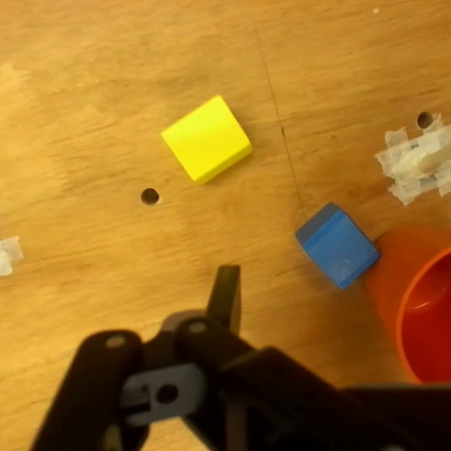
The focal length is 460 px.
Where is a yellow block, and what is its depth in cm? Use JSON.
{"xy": [208, 141], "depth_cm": 22.1}
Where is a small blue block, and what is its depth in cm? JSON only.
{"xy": [336, 245], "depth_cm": 23.7}
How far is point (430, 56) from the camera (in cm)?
25.2
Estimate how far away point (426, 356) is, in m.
0.232
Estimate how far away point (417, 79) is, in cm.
25.4
